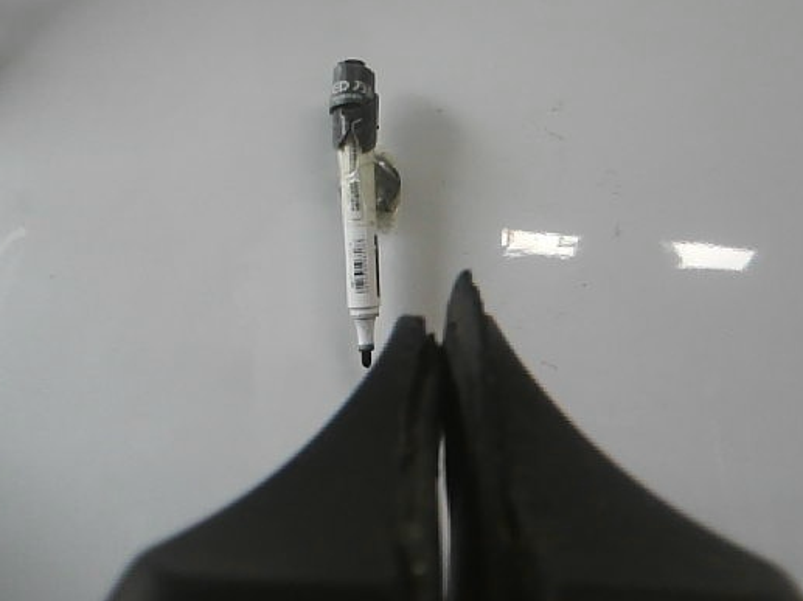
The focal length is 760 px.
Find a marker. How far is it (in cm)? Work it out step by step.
Location: (351, 97)
Endpoints: (353, 59), (355, 333)
Size in the image = sqrt((355 - 353)^2 + (333 - 59)^2) = 274 px
Physical size: about 12.2 cm
Distance from the camera = focal length * physical size / size in the image = 760 * 12.2 / 274 = 33.8 cm
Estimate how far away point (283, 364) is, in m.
0.350
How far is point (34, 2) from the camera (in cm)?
37.7
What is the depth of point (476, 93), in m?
0.369
